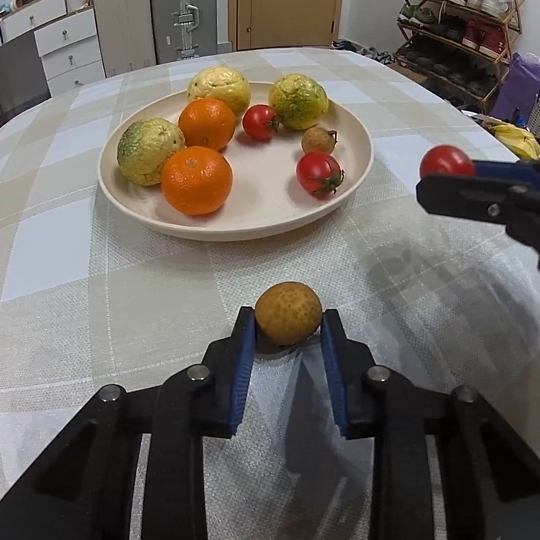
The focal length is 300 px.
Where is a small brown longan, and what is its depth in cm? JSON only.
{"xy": [288, 312], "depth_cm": 10.8}
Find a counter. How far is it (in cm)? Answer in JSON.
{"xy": [56, 275], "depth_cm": 13.7}
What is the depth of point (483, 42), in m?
0.90
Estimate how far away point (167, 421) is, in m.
0.06
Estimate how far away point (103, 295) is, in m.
0.13
